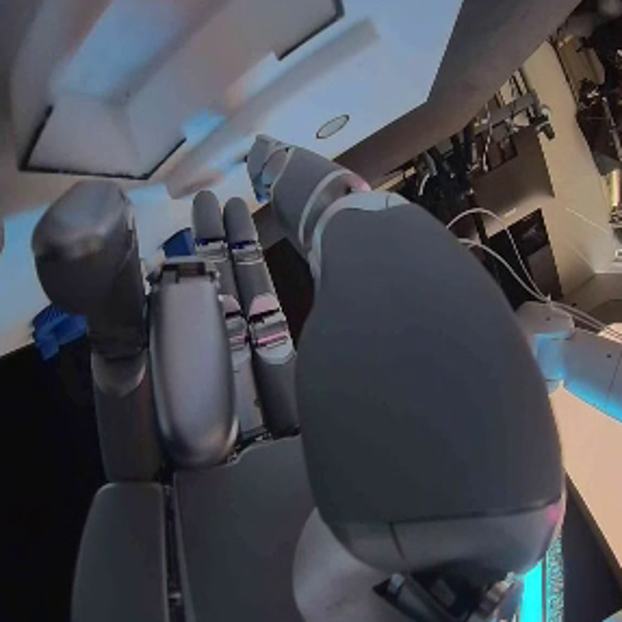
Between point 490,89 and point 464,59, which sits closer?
point 464,59

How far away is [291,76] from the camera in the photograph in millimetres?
96

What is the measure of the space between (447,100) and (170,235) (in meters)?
0.299

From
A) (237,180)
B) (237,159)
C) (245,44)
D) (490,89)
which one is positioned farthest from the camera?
(490,89)

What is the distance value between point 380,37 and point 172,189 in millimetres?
112

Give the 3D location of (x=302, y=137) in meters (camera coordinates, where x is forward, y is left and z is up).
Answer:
(0.149, 0.005, 0.077)

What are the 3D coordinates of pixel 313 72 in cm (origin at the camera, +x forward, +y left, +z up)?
(9.8, 0.0, 7.4)

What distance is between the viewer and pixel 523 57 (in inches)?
8.65

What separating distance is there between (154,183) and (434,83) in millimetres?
218

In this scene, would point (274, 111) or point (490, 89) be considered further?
point (490, 89)

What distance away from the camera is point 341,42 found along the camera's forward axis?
0.091m

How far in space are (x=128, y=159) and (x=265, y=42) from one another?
42 mm

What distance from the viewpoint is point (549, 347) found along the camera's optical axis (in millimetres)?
360

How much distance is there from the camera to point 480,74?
0.750 feet

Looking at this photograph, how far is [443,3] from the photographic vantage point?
0.298 ft

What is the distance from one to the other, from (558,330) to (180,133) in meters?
0.503

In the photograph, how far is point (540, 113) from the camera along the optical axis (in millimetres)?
974

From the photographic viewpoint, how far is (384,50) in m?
0.112

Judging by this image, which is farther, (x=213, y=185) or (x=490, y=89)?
(x=490, y=89)

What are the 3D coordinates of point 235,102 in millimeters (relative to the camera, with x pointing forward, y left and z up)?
(98, 30, 63)

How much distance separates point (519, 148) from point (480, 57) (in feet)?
4.448

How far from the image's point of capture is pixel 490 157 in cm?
117.8

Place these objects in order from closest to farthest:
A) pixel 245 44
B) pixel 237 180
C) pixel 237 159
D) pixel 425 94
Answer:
pixel 245 44 < pixel 237 159 < pixel 237 180 < pixel 425 94
